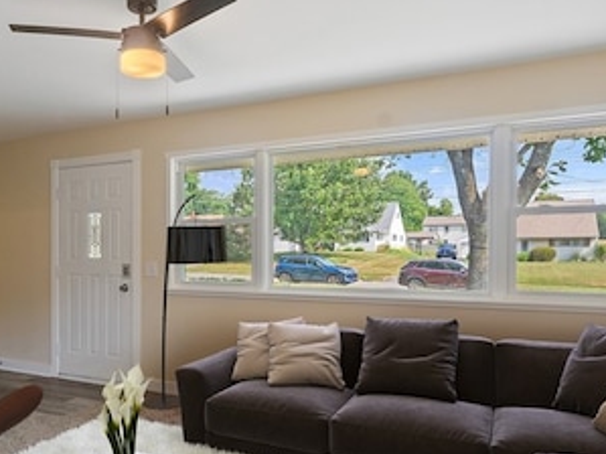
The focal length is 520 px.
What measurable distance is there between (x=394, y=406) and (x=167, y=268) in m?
2.27

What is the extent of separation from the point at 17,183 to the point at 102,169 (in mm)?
1139

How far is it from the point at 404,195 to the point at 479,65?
973 millimetres

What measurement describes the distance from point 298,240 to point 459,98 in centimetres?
153

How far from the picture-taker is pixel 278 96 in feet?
13.3

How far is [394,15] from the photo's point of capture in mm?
2756

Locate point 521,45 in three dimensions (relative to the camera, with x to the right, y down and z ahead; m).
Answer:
(1.23, -1.04, 3.26)

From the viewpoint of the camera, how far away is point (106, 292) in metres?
4.67

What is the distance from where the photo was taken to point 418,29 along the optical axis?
2946mm

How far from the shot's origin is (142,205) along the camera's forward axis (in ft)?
14.8

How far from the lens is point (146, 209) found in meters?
4.50

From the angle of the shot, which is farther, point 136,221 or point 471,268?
point 136,221

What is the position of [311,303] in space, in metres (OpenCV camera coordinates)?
(0.03, 0.59, 4.04)

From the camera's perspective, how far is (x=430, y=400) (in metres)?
3.06

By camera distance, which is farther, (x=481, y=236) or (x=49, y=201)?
(x=49, y=201)

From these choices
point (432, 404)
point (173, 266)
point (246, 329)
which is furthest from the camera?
point (173, 266)

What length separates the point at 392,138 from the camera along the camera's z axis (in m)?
3.93

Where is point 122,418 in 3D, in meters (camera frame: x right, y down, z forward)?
(-0.63, 0.67, 1.72)

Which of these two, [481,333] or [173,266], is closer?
[481,333]

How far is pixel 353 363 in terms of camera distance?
135 inches

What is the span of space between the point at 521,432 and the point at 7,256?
16.1ft

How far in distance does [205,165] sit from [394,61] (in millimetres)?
1829

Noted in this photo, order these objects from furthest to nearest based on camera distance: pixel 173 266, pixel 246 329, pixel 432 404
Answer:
1. pixel 173 266
2. pixel 246 329
3. pixel 432 404
